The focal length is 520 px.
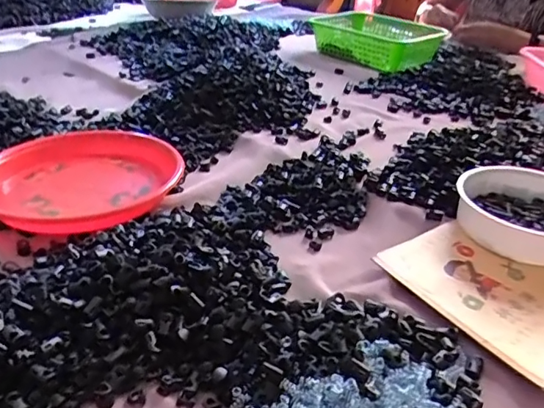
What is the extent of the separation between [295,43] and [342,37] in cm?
17.3

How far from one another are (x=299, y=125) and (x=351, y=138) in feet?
0.31

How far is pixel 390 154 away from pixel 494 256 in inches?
9.96

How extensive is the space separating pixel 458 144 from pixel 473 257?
221 millimetres

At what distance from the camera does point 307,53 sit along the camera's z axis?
1.22 m

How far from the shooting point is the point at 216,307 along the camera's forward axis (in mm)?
456

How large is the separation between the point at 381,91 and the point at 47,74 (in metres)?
0.71

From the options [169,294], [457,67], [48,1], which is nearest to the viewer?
[169,294]

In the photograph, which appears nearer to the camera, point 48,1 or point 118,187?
point 118,187

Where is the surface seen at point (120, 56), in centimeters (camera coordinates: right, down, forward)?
(-34.6, -33.7, 118.4)

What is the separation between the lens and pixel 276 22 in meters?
1.47

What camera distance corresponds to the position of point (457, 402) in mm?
399

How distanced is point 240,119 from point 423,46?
0.52 meters

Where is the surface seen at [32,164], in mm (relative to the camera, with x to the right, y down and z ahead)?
(-326, -55, 709)

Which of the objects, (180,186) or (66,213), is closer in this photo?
(66,213)

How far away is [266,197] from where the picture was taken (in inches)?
25.59

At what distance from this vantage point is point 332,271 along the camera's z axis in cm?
55.8

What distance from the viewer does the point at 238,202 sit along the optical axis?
0.63m

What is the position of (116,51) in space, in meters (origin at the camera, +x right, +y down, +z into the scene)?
(-0.361, -0.356, 1.206)

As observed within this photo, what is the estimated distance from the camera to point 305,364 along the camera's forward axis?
414 mm

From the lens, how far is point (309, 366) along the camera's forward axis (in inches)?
16.22

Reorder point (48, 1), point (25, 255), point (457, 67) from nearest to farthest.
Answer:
point (25, 255), point (457, 67), point (48, 1)

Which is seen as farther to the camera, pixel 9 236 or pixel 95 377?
pixel 9 236
